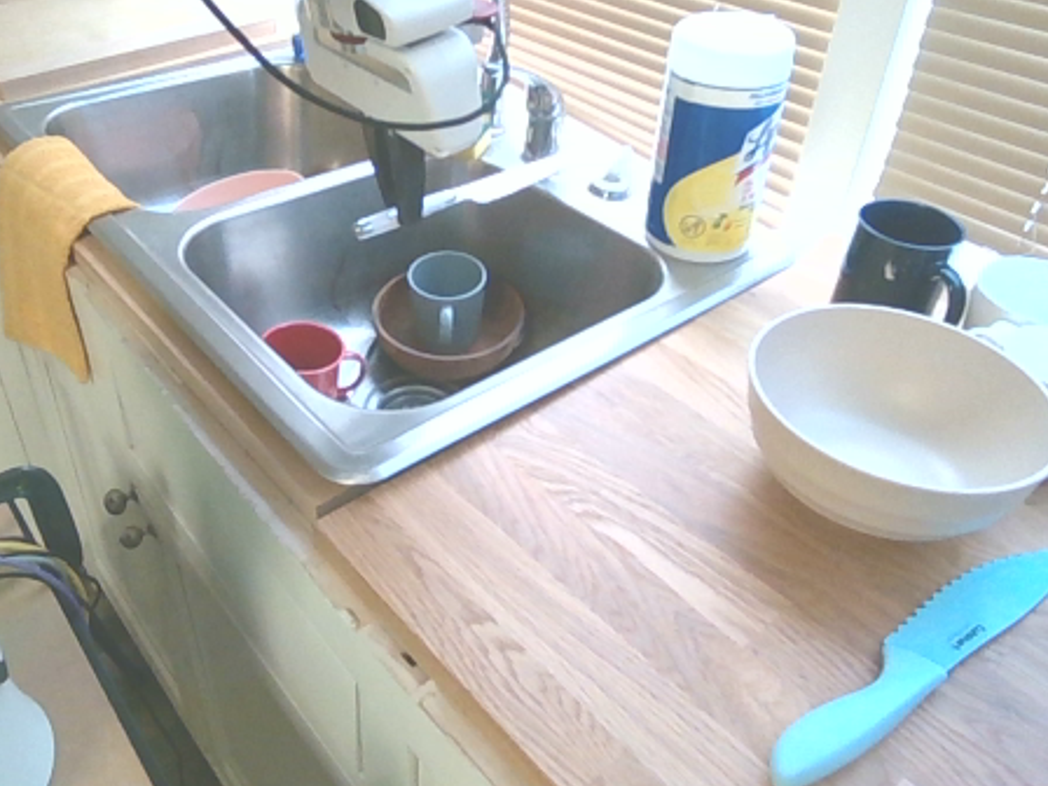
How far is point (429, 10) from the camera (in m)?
0.573
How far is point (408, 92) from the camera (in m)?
0.620
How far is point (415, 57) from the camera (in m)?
0.581
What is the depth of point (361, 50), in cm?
65.9
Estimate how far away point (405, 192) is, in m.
0.722
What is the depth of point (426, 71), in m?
0.584
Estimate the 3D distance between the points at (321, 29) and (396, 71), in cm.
11.0
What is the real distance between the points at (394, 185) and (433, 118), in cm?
14.0
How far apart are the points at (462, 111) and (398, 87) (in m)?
0.053
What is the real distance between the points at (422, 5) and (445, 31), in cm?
2.7
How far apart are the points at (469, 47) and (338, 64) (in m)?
0.142
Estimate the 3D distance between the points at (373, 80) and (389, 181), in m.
0.096
